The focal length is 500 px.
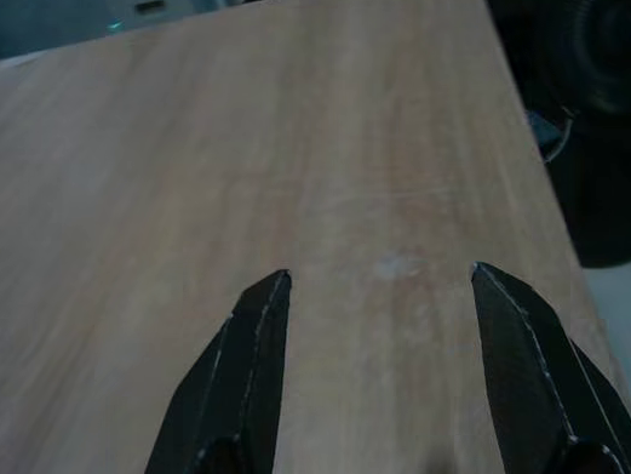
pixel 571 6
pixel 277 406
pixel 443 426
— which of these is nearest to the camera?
pixel 277 406

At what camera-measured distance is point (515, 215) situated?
234 mm

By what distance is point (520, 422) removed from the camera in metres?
0.080

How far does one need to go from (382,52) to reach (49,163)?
10.83 inches

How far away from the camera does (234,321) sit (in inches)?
3.34

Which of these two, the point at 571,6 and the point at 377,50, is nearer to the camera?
the point at 377,50

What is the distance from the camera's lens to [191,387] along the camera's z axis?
0.247 feet

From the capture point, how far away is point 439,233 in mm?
239

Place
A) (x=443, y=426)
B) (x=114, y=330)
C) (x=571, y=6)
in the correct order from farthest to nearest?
(x=571, y=6)
(x=114, y=330)
(x=443, y=426)

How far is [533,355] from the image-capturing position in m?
0.076

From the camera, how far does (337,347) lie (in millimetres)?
211

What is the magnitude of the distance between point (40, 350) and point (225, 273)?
0.328 ft

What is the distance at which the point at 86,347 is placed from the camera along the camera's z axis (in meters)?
0.252

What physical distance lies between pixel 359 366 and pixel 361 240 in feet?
0.231

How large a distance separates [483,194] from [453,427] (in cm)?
12.2

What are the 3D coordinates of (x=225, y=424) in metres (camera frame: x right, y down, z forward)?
(-0.012, 0.025, 0.068)

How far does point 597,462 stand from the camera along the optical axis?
0.211 ft

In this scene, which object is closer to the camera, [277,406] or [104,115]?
[277,406]

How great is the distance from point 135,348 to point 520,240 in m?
0.189

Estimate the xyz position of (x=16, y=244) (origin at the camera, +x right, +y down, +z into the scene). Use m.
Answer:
(-0.193, 0.005, 0.329)

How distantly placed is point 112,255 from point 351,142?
15.8cm

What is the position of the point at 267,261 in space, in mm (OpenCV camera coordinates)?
(-25, 12, 258)

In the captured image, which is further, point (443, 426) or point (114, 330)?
point (114, 330)
